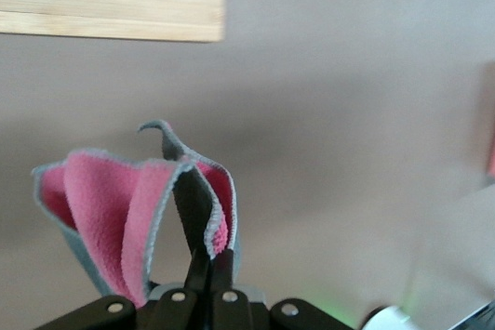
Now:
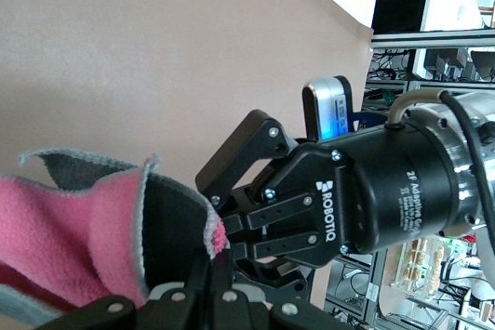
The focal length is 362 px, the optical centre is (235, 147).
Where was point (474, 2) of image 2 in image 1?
out of view
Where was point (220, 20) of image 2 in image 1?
out of view
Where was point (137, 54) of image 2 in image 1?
[343, 11]
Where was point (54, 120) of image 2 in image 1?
[280, 97]
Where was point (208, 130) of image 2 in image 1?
[409, 74]
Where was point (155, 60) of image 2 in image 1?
[359, 13]
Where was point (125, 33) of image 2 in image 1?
out of view
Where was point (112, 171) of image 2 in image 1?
moved
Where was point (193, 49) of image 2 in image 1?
out of view
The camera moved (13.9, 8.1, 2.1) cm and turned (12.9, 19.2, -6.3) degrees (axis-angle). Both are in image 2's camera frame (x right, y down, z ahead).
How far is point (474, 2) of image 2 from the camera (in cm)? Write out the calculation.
Match in image 1: out of view, so can't triangulate
Estimated depth ≈ 225.2 cm
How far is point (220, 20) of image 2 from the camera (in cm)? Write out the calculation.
Match in image 1: out of view, so can't triangulate
Estimated depth ≈ 68.4 cm
